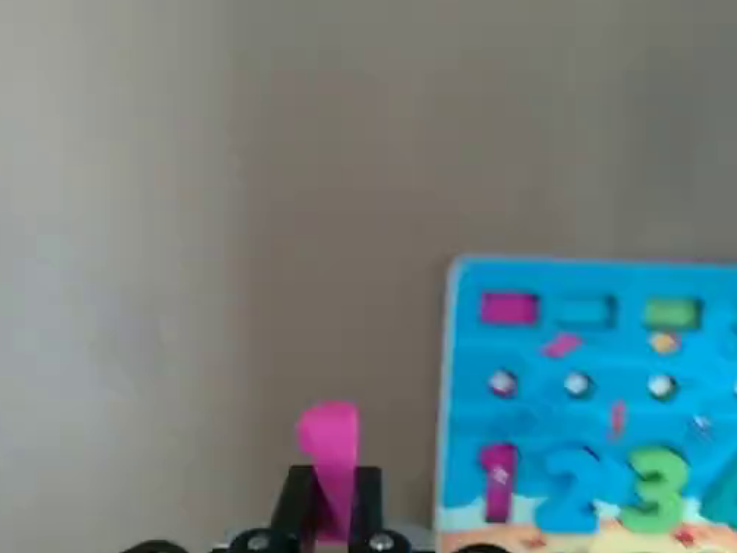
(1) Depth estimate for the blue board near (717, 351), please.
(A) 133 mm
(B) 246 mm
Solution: B
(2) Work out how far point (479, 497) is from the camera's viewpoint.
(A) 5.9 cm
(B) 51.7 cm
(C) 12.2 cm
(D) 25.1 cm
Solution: D
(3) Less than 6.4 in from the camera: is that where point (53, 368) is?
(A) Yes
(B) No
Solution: B
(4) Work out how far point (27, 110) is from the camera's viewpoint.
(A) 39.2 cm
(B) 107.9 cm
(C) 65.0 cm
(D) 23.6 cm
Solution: D
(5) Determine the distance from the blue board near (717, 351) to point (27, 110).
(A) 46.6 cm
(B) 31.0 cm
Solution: B
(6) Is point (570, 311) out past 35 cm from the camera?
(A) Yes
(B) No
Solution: B
